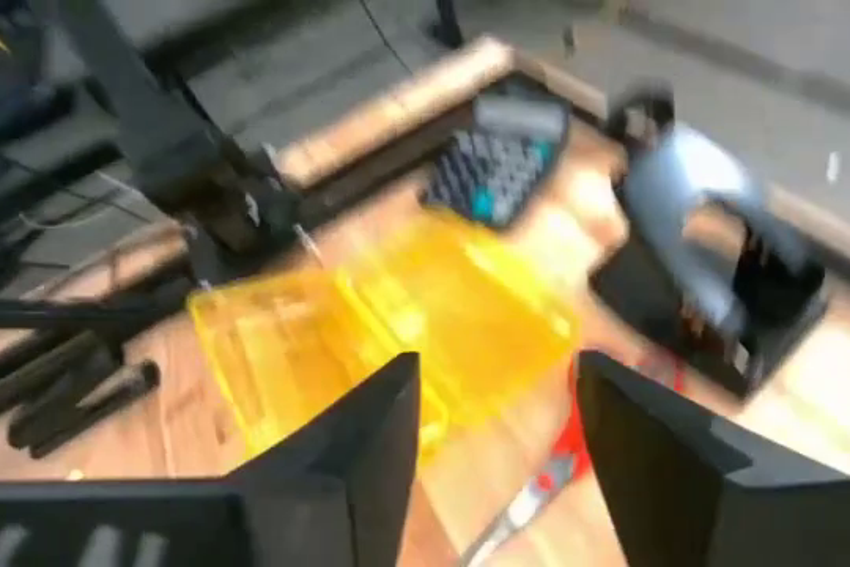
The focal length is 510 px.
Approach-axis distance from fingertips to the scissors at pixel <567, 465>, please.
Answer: 17.1 centimetres
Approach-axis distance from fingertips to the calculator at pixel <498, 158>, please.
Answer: 42.4 centimetres
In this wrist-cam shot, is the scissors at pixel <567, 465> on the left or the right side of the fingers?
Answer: right
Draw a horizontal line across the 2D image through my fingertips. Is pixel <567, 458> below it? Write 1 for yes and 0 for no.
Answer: 1
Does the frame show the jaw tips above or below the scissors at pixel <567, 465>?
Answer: above
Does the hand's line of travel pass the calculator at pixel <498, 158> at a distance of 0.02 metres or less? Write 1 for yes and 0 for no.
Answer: 0
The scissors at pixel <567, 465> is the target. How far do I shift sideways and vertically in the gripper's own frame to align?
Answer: right: 6.1 centimetres and down: 17.1 centimetres
